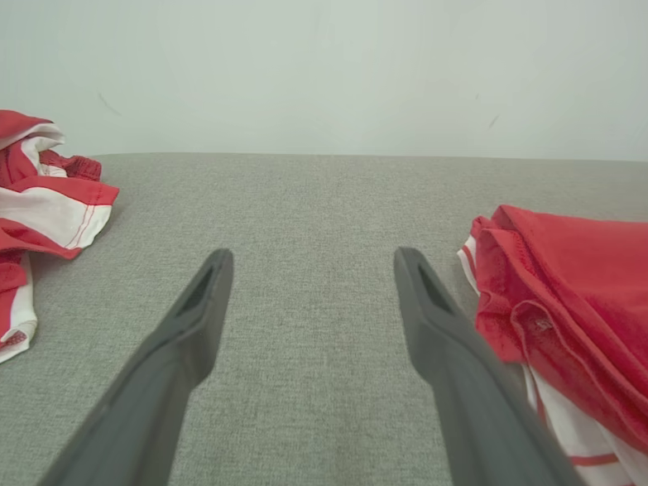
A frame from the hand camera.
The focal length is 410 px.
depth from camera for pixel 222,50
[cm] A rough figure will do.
approximately 55 cm
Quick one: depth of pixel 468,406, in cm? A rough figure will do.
approximately 7 cm
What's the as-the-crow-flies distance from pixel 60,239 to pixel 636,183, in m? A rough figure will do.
approximately 0.52 m
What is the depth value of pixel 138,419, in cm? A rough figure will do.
approximately 6 cm
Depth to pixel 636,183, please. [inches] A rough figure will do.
approximately 16 in
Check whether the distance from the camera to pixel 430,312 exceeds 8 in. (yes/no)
no
